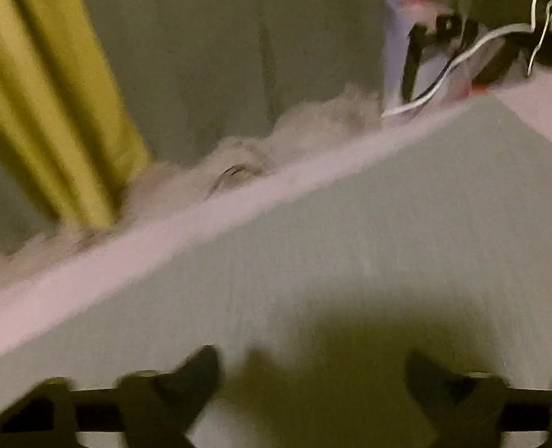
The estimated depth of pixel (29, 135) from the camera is 771 mm.
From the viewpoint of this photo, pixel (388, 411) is 179 mm away.
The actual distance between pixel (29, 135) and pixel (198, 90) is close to 384 mm.
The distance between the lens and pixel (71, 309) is 257 mm.
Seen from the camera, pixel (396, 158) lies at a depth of 285 mm.
